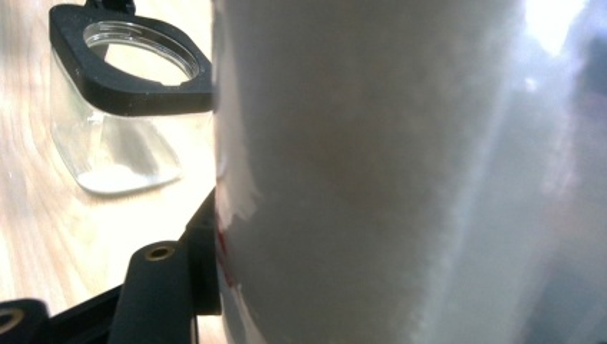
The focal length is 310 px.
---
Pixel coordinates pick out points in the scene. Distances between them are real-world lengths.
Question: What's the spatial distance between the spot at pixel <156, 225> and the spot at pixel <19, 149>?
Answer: ~9.0 cm

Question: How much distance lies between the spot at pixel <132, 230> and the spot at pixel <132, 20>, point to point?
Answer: ~12.4 cm

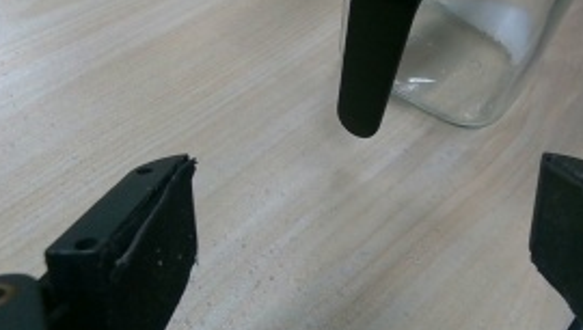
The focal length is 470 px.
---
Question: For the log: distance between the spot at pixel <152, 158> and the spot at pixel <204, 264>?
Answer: ~4.7 cm

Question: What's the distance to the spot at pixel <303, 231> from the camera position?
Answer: ~15.5 cm

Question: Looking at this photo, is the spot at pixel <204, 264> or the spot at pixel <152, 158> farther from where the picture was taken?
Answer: the spot at pixel <152, 158>

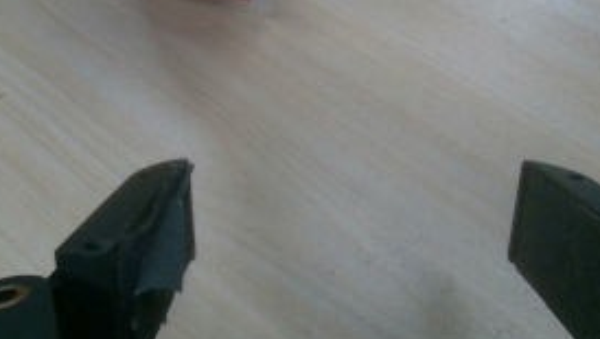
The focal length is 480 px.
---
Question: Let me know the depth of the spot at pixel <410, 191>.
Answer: ~14.3 cm

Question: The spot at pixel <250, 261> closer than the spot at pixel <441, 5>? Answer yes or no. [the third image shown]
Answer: yes

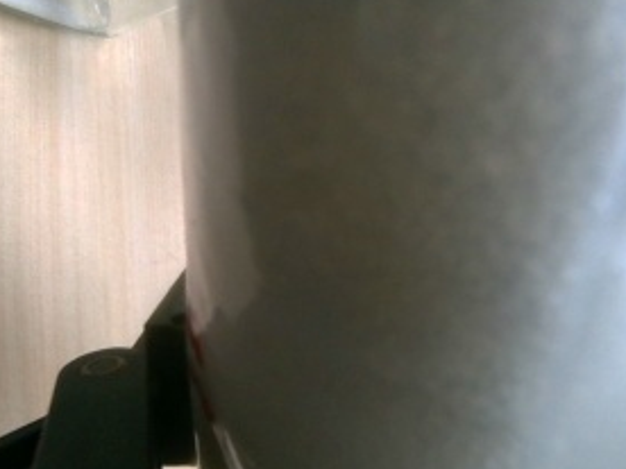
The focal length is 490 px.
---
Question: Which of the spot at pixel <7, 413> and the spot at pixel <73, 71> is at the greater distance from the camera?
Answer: the spot at pixel <73, 71>

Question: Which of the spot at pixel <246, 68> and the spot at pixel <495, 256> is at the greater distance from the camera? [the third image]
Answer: the spot at pixel <246, 68>

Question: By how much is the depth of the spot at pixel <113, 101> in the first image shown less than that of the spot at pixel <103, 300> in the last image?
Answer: 4.8 cm

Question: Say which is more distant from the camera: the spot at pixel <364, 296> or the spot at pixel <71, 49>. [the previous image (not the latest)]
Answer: the spot at pixel <71, 49>

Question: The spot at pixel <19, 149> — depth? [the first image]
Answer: ~18.4 cm

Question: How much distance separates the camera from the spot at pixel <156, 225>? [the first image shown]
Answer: ~19.7 cm

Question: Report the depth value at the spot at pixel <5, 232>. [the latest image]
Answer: ~15.9 cm

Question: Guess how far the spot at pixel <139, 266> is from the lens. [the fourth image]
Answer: ~20.8 cm

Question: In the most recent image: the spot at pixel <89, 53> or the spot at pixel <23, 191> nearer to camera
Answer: the spot at pixel <23, 191>

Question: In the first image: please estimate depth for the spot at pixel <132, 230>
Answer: ~18.7 cm

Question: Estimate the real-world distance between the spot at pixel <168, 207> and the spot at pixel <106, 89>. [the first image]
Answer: ~9.3 cm

